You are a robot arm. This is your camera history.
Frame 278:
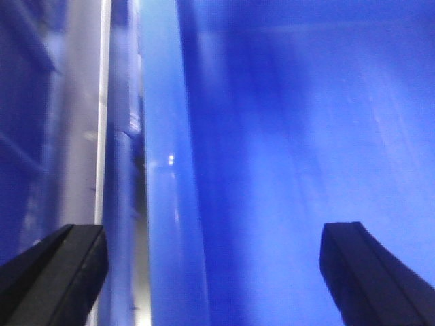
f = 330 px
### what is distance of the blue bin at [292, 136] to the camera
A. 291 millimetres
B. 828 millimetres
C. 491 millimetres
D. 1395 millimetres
A.

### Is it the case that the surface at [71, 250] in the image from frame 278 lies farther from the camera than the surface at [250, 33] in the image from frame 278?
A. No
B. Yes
A.

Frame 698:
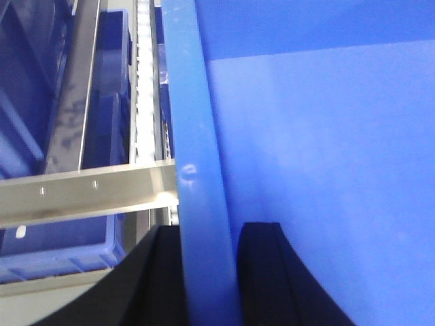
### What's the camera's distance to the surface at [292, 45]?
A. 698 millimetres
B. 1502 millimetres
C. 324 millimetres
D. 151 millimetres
C.

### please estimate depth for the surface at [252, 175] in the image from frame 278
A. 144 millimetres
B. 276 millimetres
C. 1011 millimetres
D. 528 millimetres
B.

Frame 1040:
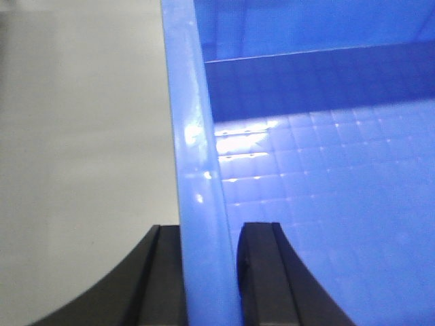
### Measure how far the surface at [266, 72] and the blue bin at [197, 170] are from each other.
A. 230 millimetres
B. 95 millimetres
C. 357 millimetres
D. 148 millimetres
A.

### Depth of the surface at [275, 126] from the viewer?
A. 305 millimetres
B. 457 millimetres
A.

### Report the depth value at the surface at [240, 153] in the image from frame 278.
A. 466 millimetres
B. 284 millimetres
B.

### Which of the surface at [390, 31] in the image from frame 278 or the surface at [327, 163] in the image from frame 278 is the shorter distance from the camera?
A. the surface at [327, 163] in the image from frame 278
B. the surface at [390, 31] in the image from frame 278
A.

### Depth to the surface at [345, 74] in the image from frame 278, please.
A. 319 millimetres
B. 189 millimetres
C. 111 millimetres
A.

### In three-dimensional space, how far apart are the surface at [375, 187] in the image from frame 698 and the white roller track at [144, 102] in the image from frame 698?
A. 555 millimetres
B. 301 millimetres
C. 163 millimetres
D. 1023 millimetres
B.

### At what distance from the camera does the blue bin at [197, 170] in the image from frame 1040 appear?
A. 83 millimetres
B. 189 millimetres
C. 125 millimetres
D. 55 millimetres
C.

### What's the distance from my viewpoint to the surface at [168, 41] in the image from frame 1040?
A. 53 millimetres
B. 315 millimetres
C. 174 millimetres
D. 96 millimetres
C.

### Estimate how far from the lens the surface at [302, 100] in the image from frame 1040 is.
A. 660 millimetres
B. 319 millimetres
B.

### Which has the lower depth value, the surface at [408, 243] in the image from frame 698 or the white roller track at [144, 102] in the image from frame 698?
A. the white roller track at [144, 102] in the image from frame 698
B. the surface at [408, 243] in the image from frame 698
B.

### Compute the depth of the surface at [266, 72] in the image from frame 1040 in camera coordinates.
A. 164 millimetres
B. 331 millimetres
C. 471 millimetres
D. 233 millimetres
B.

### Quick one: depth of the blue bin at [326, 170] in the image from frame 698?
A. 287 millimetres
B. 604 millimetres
A.

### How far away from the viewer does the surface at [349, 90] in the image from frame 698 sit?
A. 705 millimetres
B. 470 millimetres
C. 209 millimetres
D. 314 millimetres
D.

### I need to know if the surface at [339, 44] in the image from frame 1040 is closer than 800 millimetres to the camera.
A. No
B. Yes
B.

